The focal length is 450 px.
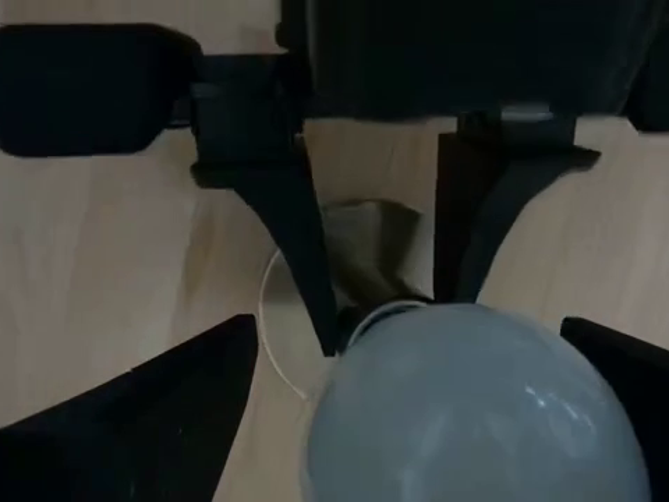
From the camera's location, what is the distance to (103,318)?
0.665 feet

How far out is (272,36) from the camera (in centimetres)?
19.5

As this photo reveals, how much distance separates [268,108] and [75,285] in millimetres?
138

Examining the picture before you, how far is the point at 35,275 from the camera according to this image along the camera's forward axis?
197 millimetres

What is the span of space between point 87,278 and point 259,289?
73mm

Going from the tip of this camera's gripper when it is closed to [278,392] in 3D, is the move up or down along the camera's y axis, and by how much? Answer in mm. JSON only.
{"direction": "down", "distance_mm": 48}

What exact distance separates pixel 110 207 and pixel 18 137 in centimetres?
10.0

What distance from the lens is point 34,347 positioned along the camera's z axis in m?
0.201

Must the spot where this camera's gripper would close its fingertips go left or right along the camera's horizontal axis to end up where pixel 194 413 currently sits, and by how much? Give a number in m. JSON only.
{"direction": "left", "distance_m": 0.041}

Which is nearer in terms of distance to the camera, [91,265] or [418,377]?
[418,377]

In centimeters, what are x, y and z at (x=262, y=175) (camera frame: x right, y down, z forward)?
(-1.8, -1.9, 11.6)

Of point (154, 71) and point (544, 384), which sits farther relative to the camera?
point (154, 71)

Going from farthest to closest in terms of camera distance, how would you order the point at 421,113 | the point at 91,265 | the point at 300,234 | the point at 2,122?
1. the point at 91,265
2. the point at 300,234
3. the point at 2,122
4. the point at 421,113

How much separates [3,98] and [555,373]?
0.121 meters

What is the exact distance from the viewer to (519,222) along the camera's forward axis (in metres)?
0.219

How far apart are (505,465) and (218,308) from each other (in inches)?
6.26

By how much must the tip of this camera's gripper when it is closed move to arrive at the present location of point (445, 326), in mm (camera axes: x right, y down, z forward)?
(3, -5, -26)

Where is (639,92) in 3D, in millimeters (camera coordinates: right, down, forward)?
(78, -40, 110)

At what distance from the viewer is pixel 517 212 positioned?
0.444ft

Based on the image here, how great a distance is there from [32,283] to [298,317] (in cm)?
11.3

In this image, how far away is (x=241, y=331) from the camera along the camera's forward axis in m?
0.098

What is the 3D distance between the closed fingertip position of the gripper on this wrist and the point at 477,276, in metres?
0.049

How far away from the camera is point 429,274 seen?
0.712 feet

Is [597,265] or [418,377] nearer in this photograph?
[418,377]

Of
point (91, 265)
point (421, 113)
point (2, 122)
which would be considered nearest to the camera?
point (421, 113)

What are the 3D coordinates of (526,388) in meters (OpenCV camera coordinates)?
(0.032, 0.023, 0.073)

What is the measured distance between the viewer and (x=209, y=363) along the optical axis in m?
0.083
